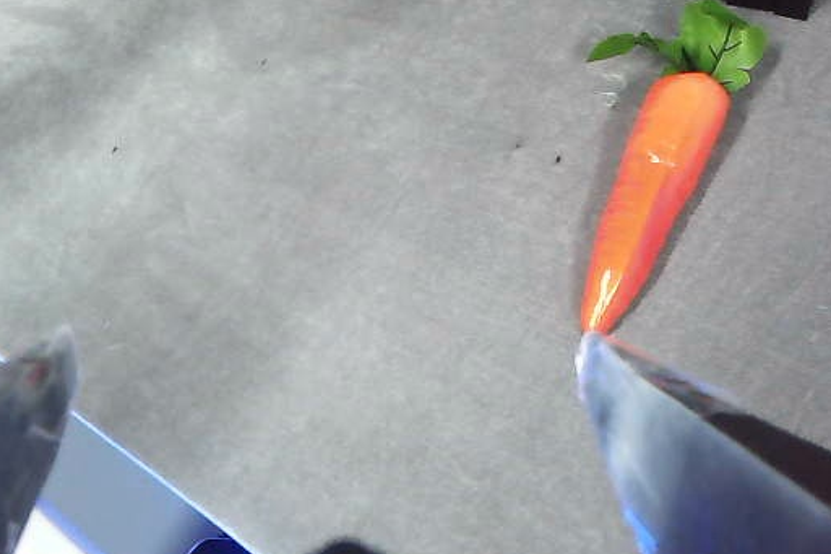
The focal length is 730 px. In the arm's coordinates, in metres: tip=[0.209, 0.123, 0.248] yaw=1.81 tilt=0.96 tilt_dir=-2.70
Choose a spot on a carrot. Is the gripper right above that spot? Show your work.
Carrot: at (654, 189)
Where the gripper would land: (473, 544)
Offset right in the image ≈ 0.102 m
Offset up in the image ≈ 0.145 m
Image right, in the arm's axes = (cos(yaw), sin(yaw)) = (cos(1.81), sin(1.81)) = (-0.237, 0.972)
Image up, in the arm's axes = (-sin(yaw), cos(yaw)) = (-0.972, -0.237)
Move = offset right × image right + offset up × image up = 0.102 × (-0.237, 0.972) + 0.145 × (-0.972, -0.237) = (-0.165, 0.065) m
Goal = tip + move = (0.209, 0.123) + (-0.165, 0.065) = (0.044, 0.188) m
Length of the move = √((-0.165)² + 0.065²) = 0.177 m
Lined up (within 0.02 m)? 0.177 ≥ 0.02, so no
